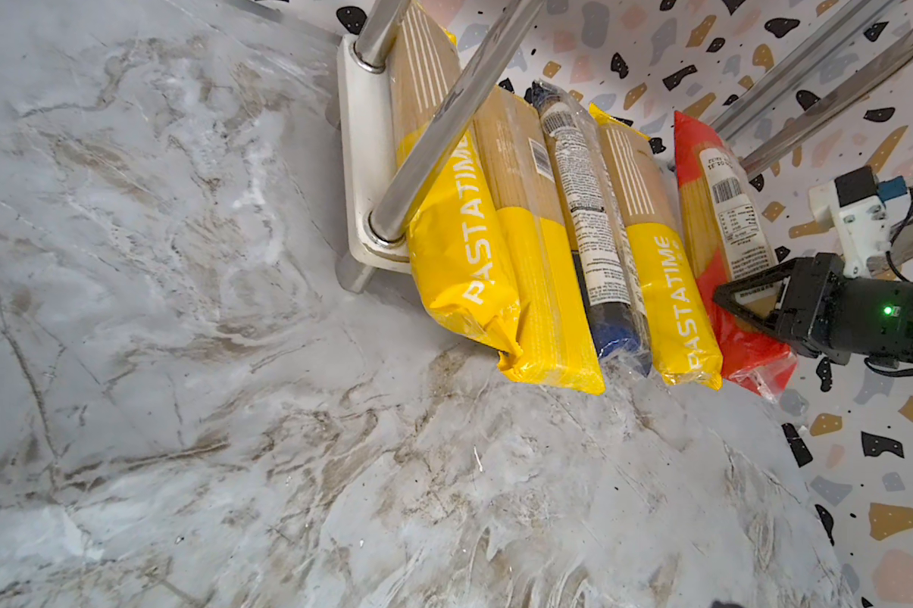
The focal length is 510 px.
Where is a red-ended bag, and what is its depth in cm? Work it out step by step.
Pixel: (725, 241)
Edges: (690, 118), (773, 400)
Size in pixels = √((773 - 690)² + (400 - 118)²) = 294 px
Actual size ≈ 28.7 cm
Depth = focal length · actual size / size in pixels = 510 · 28.7 / 294 = 49.8 cm
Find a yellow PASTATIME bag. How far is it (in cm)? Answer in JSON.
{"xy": [685, 344], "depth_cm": 43.1}
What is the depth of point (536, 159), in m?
0.43
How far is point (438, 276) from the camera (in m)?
0.31
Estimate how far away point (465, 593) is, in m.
0.34
